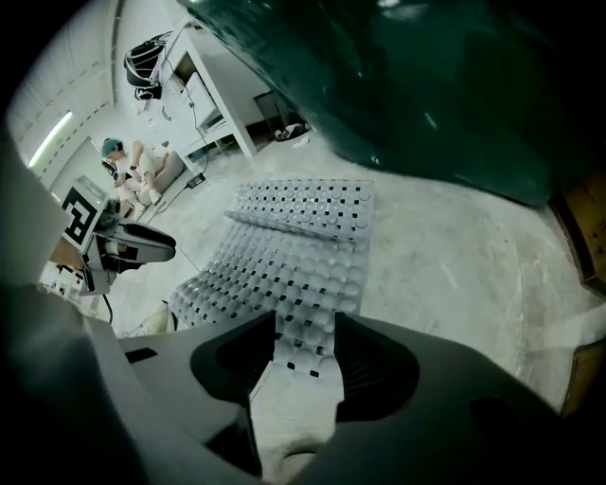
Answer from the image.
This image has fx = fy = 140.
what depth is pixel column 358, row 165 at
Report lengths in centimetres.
approximately 37.2 cm
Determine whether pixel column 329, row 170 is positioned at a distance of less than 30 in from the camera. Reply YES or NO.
YES
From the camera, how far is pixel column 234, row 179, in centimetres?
approximately 55.8 cm
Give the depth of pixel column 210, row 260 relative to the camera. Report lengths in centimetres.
approximately 31.9 cm
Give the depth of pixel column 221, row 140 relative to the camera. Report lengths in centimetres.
approximately 123.9 cm
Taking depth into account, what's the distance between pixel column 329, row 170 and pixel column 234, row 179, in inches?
approximately 16.6 in
